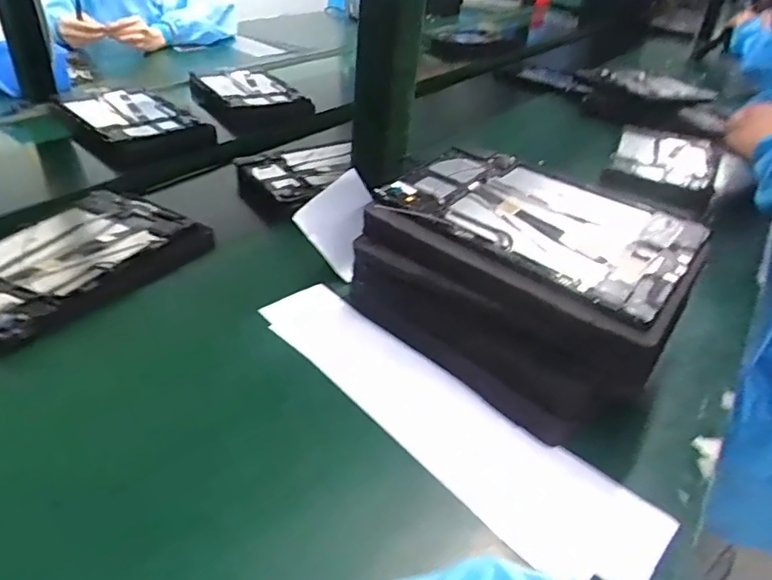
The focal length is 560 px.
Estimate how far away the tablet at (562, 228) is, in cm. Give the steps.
Endpoints: (380, 187), (657, 316)
Actual size ≈ 25.7 cm
Size in the image = √((657 − 380)² + (316 − 187)²) = 306 px
Depth = focal length × actual size ÷ size in the image = 560 × 25.7 ÷ 306 = 47.0 cm
